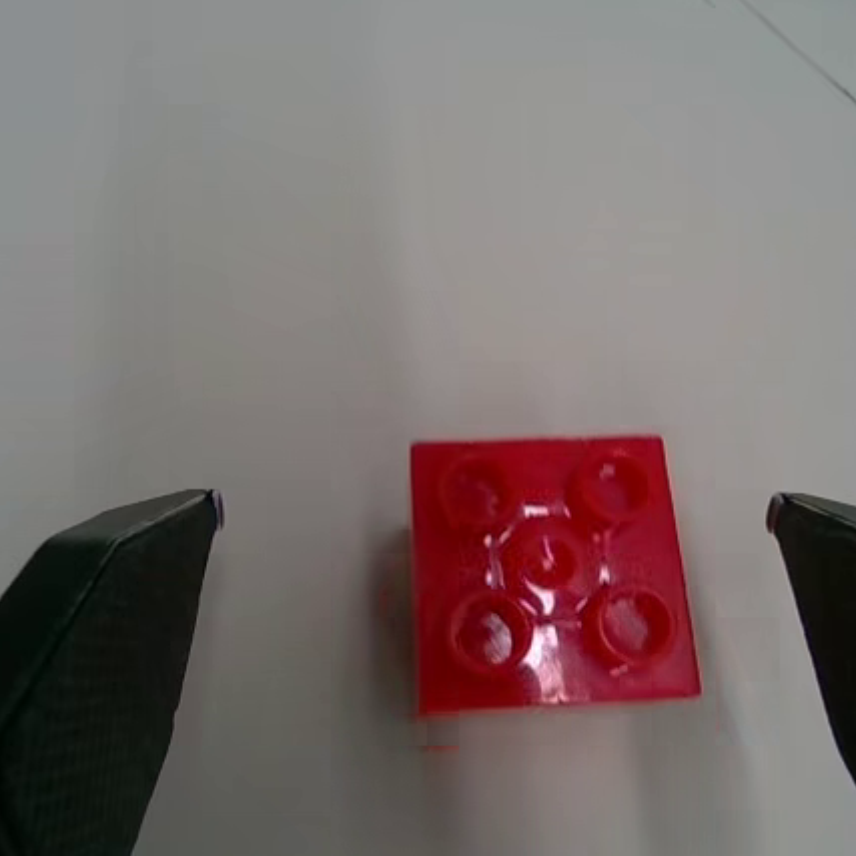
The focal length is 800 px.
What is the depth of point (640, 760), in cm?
11.4
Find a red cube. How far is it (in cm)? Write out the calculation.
Position in the image: (554, 572)
Edge pixels: (414, 580), (682, 561)
Apparent size = √((682 − 414)² + (580 − 561)²) = 269 px
Physical size ≈ 3.3 cm
Distance = focal length × physical size / apparent size = 800 × 3.3 / 269 = 9.8 cm
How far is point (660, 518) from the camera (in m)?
0.10
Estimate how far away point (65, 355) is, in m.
0.14
